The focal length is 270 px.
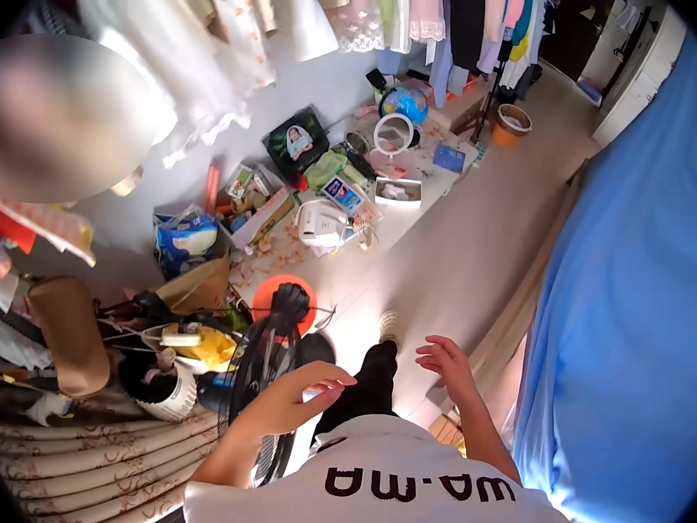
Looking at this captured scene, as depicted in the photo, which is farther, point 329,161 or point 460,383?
point 329,161

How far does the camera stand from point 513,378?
597 millimetres

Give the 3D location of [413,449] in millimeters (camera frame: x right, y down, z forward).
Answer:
(101, 294, 336)

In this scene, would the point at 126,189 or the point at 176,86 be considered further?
the point at 126,189

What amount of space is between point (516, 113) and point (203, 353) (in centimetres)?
204.7

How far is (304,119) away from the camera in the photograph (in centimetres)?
95.7

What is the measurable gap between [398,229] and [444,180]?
31.2 cm

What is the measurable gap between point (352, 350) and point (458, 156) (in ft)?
3.26

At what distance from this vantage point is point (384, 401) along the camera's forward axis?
2.227 feet

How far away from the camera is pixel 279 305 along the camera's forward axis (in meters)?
0.90

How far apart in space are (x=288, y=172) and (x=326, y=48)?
0.73 meters

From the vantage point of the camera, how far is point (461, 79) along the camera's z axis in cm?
67.3

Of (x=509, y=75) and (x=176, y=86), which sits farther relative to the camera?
(x=509, y=75)

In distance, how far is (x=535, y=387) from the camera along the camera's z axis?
1.483ft

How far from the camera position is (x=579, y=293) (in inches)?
20.72

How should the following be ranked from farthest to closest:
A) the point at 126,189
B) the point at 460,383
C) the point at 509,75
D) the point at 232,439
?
the point at 509,75
the point at 460,383
the point at 126,189
the point at 232,439

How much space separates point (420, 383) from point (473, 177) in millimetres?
1244

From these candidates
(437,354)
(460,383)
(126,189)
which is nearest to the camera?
(126,189)

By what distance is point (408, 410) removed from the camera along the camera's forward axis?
3.595 feet

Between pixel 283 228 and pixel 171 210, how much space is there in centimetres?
43.3

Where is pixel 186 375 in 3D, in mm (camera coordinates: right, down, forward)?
(-474, 327, 625)

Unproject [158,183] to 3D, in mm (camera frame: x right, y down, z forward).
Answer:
(-619, -255, 685)

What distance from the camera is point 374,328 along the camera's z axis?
45.96 inches
